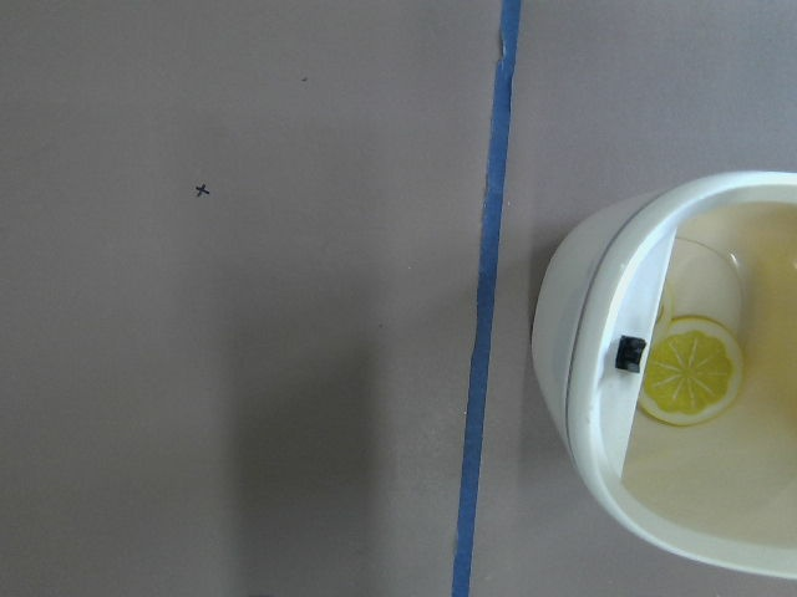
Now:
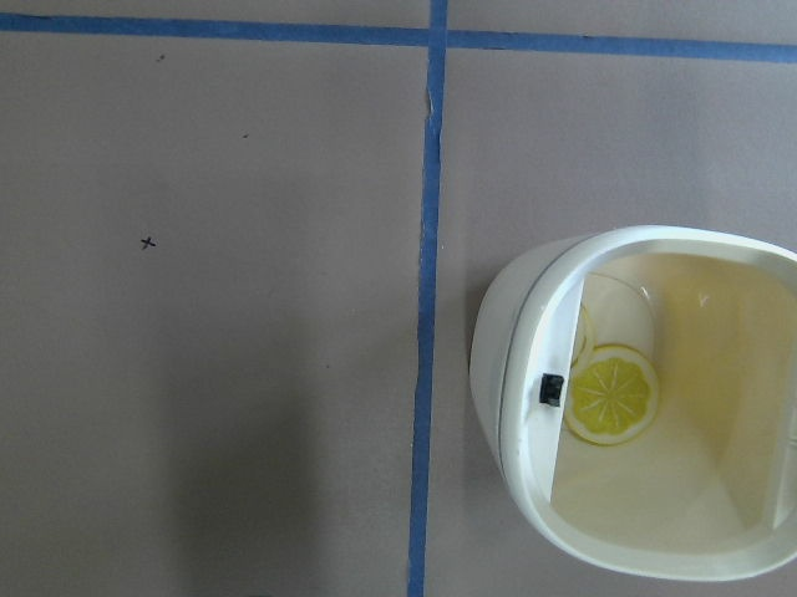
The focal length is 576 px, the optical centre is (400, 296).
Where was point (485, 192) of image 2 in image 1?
[558, 144]
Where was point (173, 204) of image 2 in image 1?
[229, 151]
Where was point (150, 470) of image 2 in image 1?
[199, 422]
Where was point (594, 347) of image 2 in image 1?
[672, 318]
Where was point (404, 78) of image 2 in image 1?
[474, 17]
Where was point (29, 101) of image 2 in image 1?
[88, 41]
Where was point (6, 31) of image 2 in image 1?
out of view
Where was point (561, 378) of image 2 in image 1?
[642, 341]
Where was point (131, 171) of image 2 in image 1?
[187, 115]
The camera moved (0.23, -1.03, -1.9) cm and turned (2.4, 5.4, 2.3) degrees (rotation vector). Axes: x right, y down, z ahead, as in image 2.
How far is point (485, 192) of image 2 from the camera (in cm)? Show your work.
Match in image 1: (558, 144)
Lens distortion: small
Without the rotation = (558, 144) rotated by (-2.4, -5.4, -2.3) degrees = (494, 167)
Shift in y = 167 − 192 = -25 px
Pixels from centre = 167 − 296 = -129 px
Depth = (focal length × move down − pixels from centre × move ahead) ÷ shift = (576 × (-1.03) − (-129) × (-1.9)) ÷ (-25) = (-593.28 − 245.1) ÷ (-25) = -838.38 ÷ (-25) = 33.5 cm
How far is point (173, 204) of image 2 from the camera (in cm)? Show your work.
Match in image 1: (229, 151)
Lens distortion: small
Without the rotation = (229, 151) rotated by (-2.4, -5.4, -2.3) degrees = (165, 180)
Shift in y = 180 − 204 = -24 px
Pixels from centre = 180 − 296 = -116 px
Depth = (focal length × move down − pixels from centre × move ahead) ÷ shift = (576 × (-1.03) − (-116) × (-1.9)) ÷ (-24) = (-593.28 − 220.4) ÷ (-24) = -813.68 ÷ (-24) = 33.9 cm
